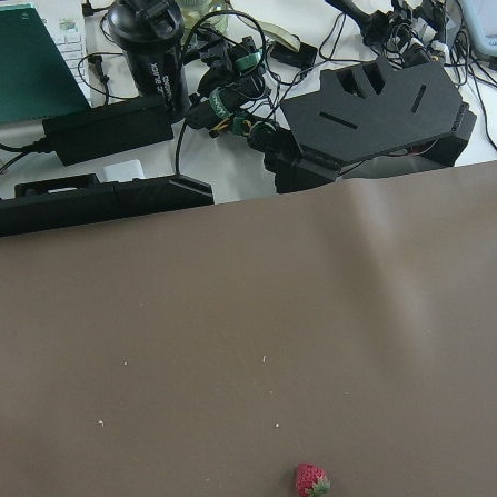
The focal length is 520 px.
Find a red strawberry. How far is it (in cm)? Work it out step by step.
Position in the image: (311, 480)
Edge pixels: (296, 481), (328, 481)
Apparent span = 328 − 296 = 32 px
Real span ≈ 3.1 cm
Depth = focal length × real span / apparent span = 520 × 3.1 / 32 = 50.4 cm
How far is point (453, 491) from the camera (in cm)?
53.0
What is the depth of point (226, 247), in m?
0.62
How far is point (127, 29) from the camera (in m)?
0.65
